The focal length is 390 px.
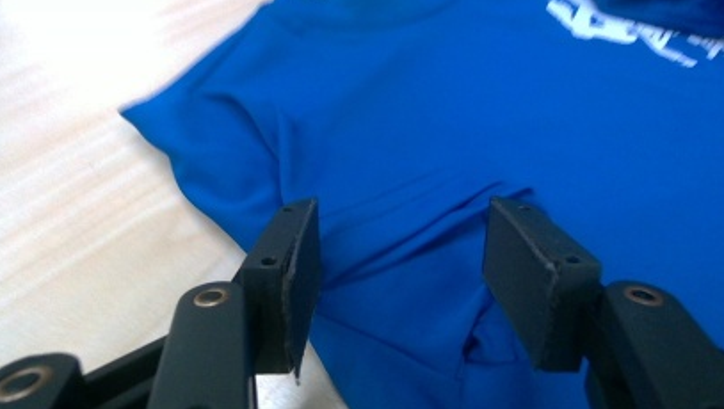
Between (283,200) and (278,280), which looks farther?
(283,200)

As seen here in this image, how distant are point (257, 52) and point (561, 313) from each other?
0.159 m

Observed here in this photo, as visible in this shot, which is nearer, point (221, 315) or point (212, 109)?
point (221, 315)

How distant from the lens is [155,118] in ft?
0.468

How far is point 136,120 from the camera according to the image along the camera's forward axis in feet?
0.472

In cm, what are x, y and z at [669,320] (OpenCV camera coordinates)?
(4.7, 1.8, 5.7)

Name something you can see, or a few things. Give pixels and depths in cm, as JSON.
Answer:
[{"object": "blue cloth", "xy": [406, 255], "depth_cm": 10.7}]

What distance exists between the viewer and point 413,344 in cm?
9.3

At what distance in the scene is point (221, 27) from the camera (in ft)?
0.637

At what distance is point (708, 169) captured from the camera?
0.468 feet

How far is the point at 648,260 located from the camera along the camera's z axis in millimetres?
111

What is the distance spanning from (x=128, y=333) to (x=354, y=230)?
0.235 feet

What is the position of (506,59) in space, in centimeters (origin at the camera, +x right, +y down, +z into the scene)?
(6.6, -6.7, 17.5)

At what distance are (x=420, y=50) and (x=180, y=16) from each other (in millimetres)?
126

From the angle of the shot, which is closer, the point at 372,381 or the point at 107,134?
the point at 372,381

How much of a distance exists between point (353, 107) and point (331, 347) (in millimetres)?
97

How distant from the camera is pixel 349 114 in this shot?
0.501 ft

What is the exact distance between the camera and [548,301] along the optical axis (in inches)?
2.74
